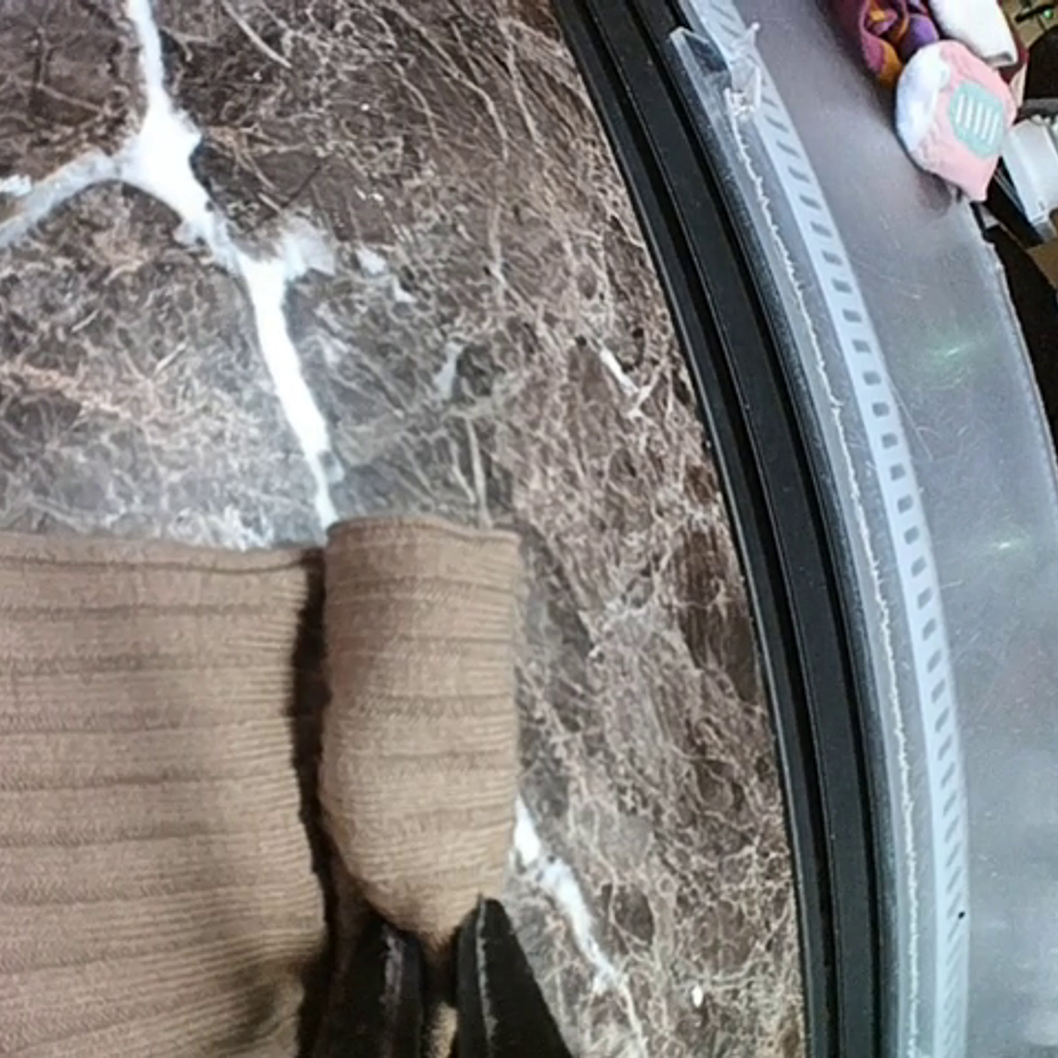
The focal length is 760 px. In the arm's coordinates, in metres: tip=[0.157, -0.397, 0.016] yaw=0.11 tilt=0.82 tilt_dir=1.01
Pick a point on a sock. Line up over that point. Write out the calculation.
Sock: at (23, 772)
Going straight down, the gripper lands at: (402, 916)
Gap right in the image ≈ -0.052 m
Gap up in the image ≈ 0.024 m
Image right, in the arm's axes = (cos(yaw), sin(yaw)) = (cos(0.11), sin(0.11)) = (0.994, 0.110)
Image up, in the arm's axes = (-sin(yaw), cos(yaw)) = (-0.110, 0.994)
Move = gap right × image right + gap up × image up = -0.052 × (0.994, 0.110) + 0.024 × (-0.110, 0.994) = (-0.054, 0.018) m
New position = tip + move = (0.157, -0.397) + (-0.054, 0.018) = (0.103, -0.379) m
Length of the move = √((-0.054)² + 0.018²) = 0.057 m
Already lined up (within 0.02 m)? 0.057 ≥ 0.02, so no
